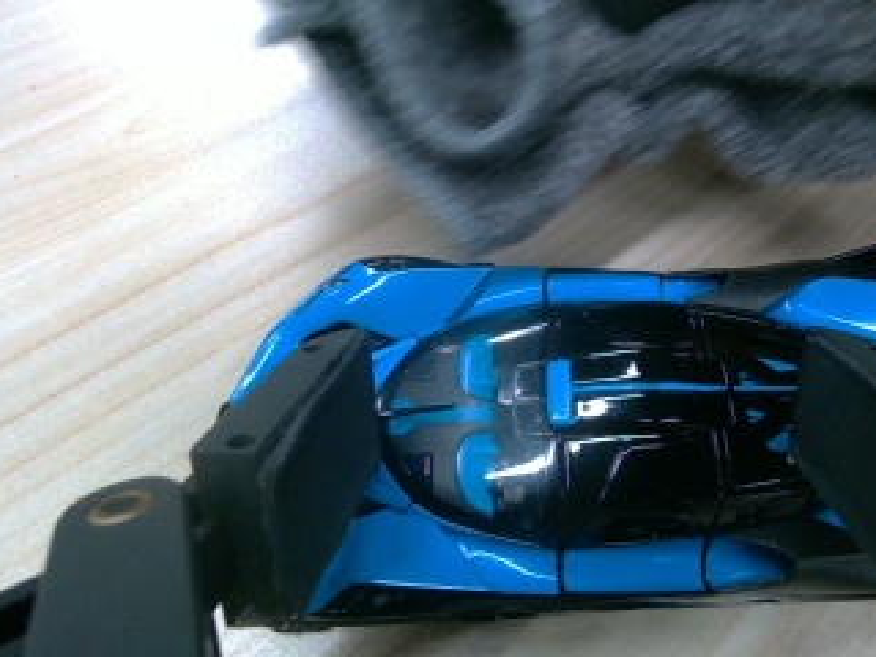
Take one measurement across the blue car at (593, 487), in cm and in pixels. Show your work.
Physical size ≈ 5.5 cm
Edges: (584, 271), (599, 607)
Size in pixels = sqrt((599 - 584)^2 + (607 - 271)^2) = 336 px
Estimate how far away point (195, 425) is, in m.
0.13
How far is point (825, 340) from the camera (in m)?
0.08
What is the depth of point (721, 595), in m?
0.09
